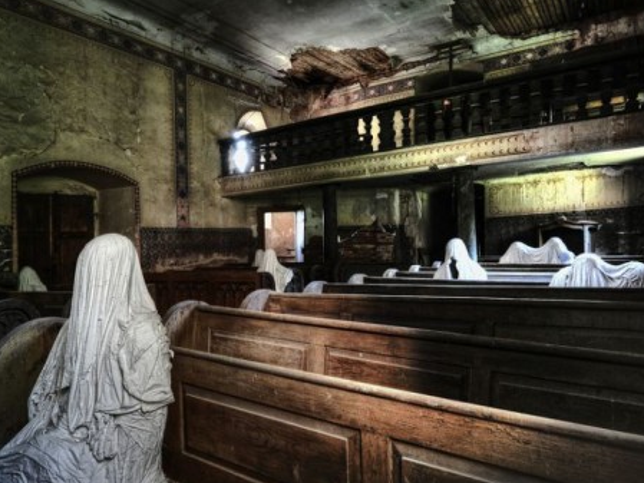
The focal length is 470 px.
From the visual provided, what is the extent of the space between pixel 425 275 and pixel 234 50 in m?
7.32

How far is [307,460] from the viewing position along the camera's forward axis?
7.06ft

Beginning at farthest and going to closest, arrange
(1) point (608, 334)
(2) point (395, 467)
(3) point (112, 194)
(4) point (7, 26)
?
(3) point (112, 194), (4) point (7, 26), (1) point (608, 334), (2) point (395, 467)

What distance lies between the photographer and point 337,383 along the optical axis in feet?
6.70

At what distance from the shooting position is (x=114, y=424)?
2186mm

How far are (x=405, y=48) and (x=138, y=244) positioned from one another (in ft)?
25.8

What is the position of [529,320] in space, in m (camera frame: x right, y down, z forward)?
(1.61, 0.62, 3.80)

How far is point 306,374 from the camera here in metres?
2.14

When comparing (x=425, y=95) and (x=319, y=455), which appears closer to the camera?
(x=319, y=455)

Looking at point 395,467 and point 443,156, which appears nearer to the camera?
point 395,467

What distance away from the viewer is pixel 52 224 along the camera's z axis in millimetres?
9275

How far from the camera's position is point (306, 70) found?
508 inches

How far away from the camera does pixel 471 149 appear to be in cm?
847

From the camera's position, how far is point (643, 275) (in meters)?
5.91

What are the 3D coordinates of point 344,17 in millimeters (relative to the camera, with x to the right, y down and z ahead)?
(458, -4786, 10365)

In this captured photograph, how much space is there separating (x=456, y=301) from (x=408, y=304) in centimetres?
42

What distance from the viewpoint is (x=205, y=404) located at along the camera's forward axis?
2604 millimetres

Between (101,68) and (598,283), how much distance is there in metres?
9.24

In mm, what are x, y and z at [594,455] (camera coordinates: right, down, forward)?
(840, 665, 1510)

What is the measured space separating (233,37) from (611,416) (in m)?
10.8

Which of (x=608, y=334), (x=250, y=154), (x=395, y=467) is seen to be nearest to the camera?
(x=395, y=467)

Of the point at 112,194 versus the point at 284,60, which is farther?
the point at 284,60

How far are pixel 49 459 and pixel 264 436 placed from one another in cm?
100
